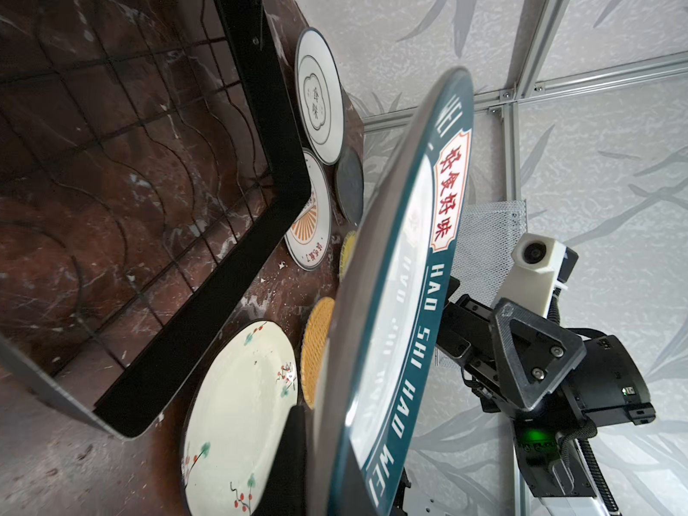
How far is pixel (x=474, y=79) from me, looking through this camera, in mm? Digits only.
711

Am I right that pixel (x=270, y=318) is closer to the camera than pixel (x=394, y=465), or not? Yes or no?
No

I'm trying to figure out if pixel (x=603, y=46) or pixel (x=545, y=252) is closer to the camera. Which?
pixel (x=545, y=252)

